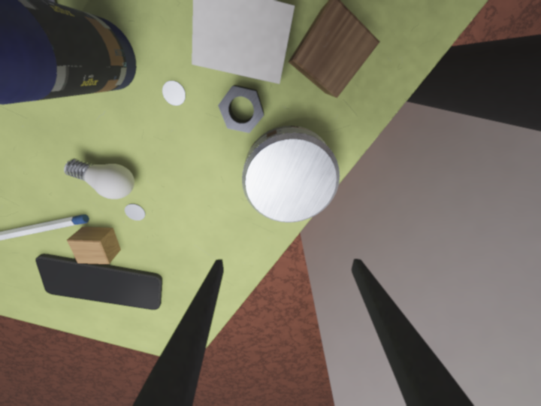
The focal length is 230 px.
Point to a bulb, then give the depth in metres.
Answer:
(102, 177), 0.195 metres

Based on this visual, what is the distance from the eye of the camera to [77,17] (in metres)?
0.130

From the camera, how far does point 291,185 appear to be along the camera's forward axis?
0.195 metres

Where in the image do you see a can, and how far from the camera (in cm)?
(290, 174), 19.0 cm

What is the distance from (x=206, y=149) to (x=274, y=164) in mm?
73

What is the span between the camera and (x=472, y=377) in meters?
0.331

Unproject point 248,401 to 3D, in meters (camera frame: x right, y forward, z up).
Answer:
(-0.198, 2.031, -1.773)

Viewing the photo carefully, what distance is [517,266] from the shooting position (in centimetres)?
34.1

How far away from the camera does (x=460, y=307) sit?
1.252 ft

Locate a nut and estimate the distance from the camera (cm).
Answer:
(229, 113), 18.4 cm

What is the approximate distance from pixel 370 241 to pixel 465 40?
70.7 centimetres

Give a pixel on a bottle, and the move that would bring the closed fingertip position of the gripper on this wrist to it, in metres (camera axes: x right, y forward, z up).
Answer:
[59, 53], offset (-0.114, -0.017, 0.109)

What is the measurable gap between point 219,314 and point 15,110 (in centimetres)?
32.0

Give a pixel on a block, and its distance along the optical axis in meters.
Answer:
[333, 48], 0.142 meters

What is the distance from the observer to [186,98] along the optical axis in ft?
0.628

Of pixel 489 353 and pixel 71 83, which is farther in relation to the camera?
pixel 489 353

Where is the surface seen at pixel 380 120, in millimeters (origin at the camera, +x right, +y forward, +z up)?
(98, 202, 73)

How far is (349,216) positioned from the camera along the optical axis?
2.524 ft

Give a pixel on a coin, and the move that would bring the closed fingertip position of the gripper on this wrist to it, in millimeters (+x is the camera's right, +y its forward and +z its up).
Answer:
(173, 92), offset (-90, 58, 126)

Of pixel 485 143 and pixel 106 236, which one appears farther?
pixel 485 143

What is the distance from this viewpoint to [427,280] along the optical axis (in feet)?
1.472

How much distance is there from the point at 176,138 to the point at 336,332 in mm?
610

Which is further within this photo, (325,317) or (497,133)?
(325,317)
